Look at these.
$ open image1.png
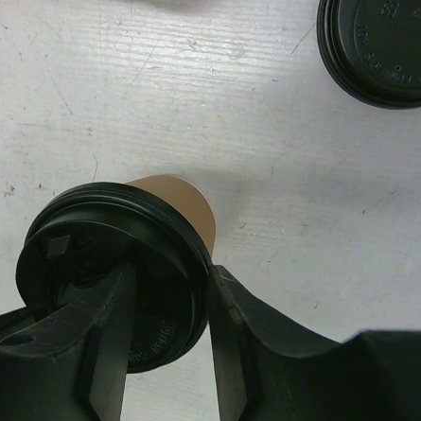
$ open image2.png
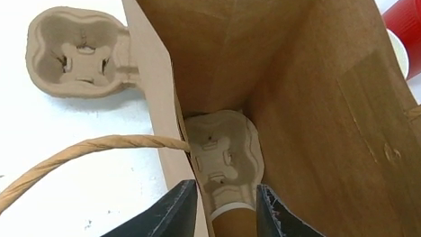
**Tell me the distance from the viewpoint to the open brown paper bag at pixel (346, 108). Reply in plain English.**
In camera coordinates, the open brown paper bag at pixel (346, 108) has a depth of 22.4cm.

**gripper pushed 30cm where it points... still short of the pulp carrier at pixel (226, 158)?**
no

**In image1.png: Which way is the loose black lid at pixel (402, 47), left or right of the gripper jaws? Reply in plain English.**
To line up with the loose black lid at pixel (402, 47), the gripper must shift right.

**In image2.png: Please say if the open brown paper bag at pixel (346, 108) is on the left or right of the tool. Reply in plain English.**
For alignment with the open brown paper bag at pixel (346, 108), the direction of travel is right.

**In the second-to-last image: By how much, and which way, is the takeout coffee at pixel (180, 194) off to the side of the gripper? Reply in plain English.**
The left/right displacement of the takeout coffee at pixel (180, 194) relative to the tool tip is 0.4cm to the right.

